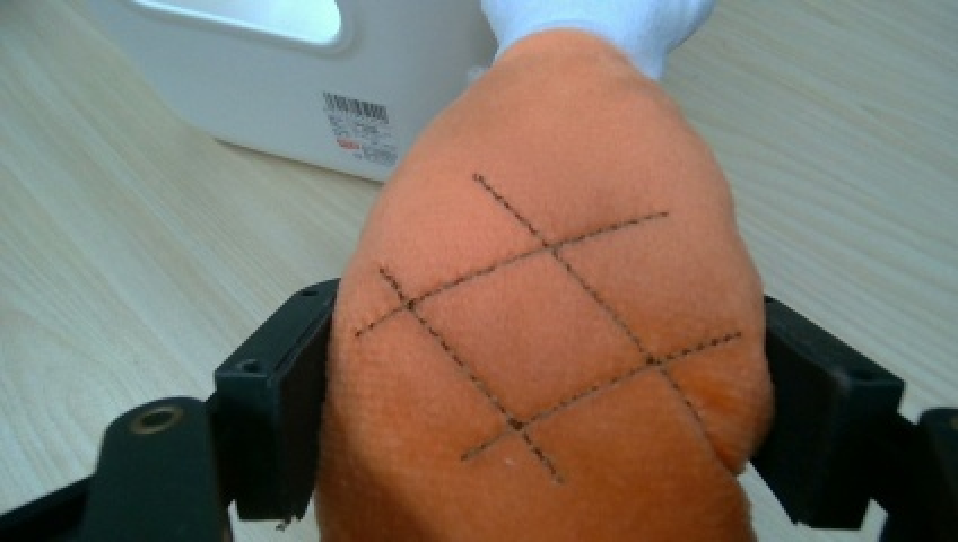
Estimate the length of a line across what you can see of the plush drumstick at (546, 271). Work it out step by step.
Real span ≈ 6.2 cm
Endpoints: (346, 271), (755, 271)
Span in the image = 755 − 346 = 409 px
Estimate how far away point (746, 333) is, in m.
0.069
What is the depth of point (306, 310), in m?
0.082
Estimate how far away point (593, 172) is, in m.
0.070
